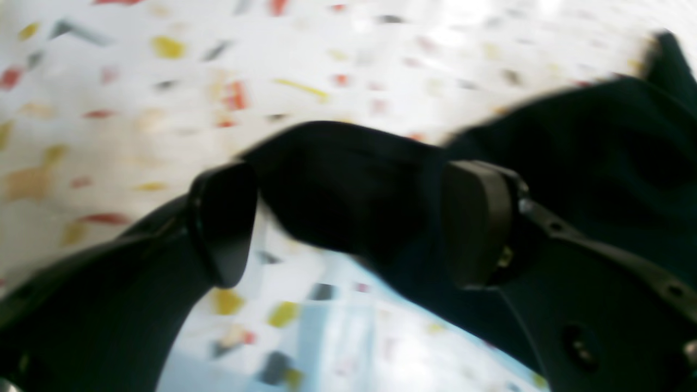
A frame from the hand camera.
Compute the depth of the spot at pixel (540, 117) in camera coordinates. Use m.
=> 0.194
Compute the depth of the t-shirt at pixel (348, 179) in camera coordinates. Use m.
=> 0.147
Compute the depth of the spot at pixel (44, 204) in camera coordinates. Use m.
=> 0.111
Compute the depth of the spot at pixel (142, 86) in camera coordinates. Use m.
=> 0.126
Compute the depth of the spot at pixel (410, 355) in camera coordinates. Use m.
=> 0.152
Compute the depth of the spot at pixel (582, 112) in camera coordinates. Use m.
=> 0.206
